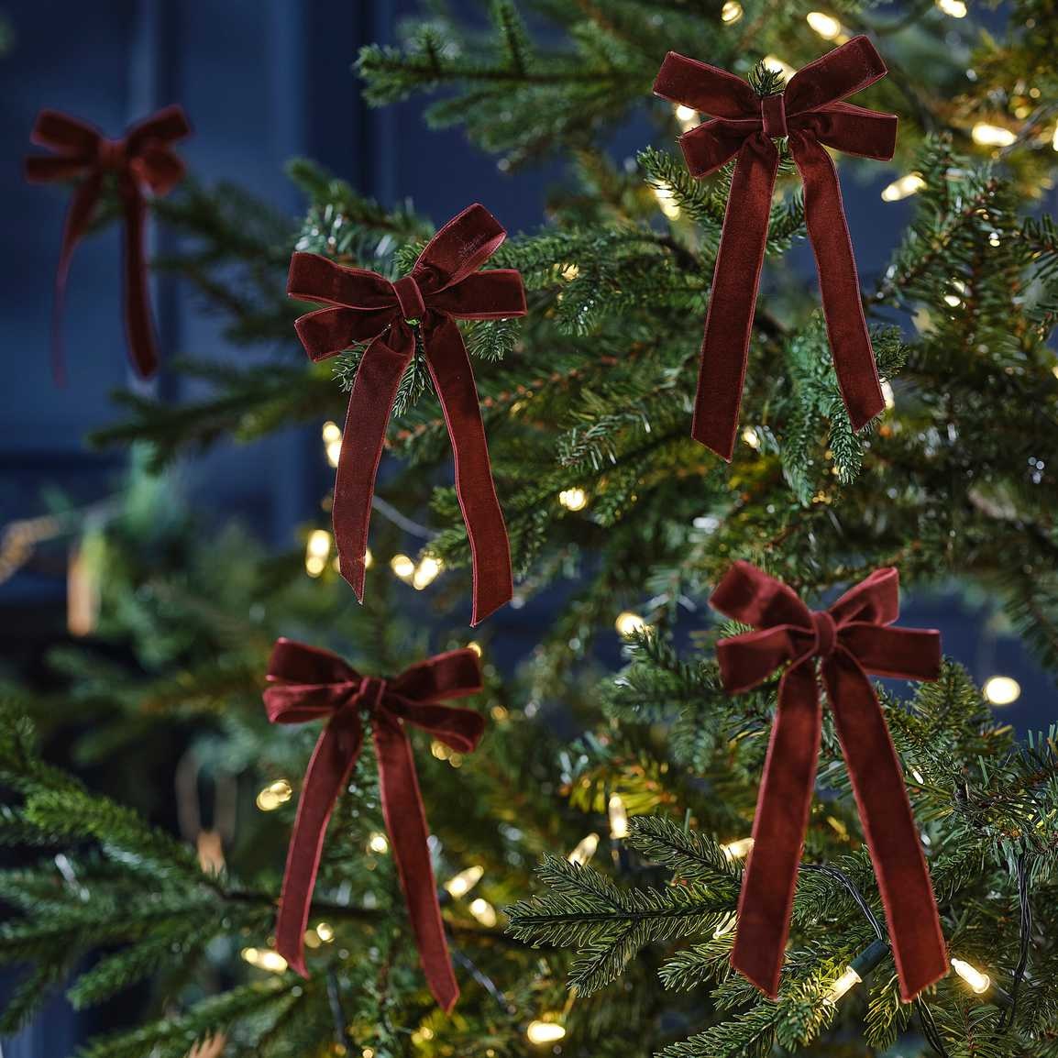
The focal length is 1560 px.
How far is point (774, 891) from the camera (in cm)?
58.8
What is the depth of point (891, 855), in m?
0.583
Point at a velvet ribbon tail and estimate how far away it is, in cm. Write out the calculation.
Location: (887, 823)
Opposite edges: (839, 648), (928, 985)
Span in the image = sqrt((928 - 839)**2 + (985 - 648)**2) = 349 px
Physical span ~ 13.1 cm
Distance from the camera = focal length * physical span / span in the image = 1560 * 13.1 / 349 = 58.6 cm
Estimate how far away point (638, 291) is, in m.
0.683
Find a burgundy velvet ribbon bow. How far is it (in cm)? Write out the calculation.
Location: (797, 755)
Opposite edges: (784, 584), (905, 1000)
Span in the image = sqrt((905 - 784)**2 + (1000 - 584)**2) = 433 px
Physical span ~ 16.4 cm
Distance from the camera = focal length * physical span / span in the image = 1560 * 16.4 / 433 = 59.1 cm
